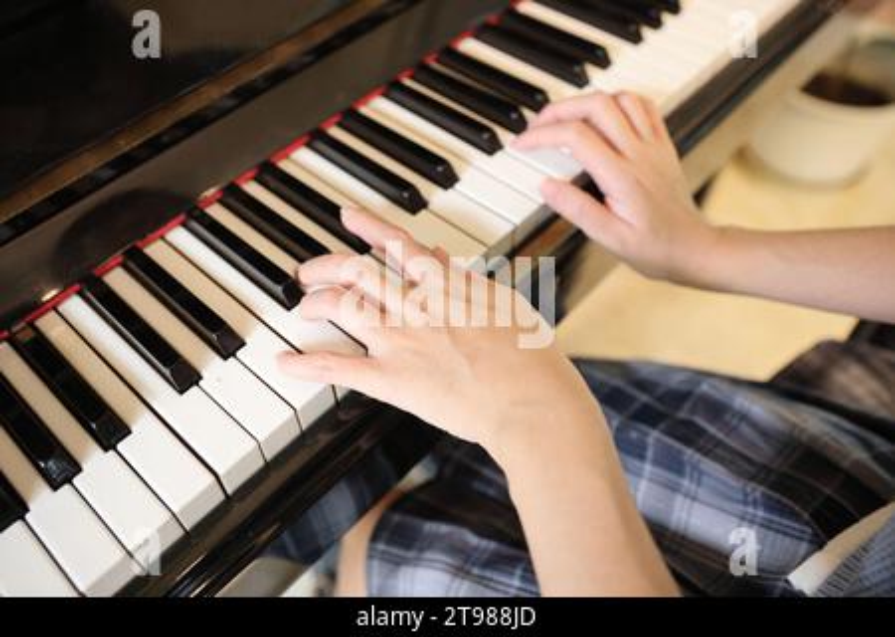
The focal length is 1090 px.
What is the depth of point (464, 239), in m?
0.701
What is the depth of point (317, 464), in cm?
64.6
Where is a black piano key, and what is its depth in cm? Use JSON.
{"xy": [70, 389], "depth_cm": 61.7}
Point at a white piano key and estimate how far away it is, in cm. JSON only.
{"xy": [144, 434], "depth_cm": 60.6}
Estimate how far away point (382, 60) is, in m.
0.792
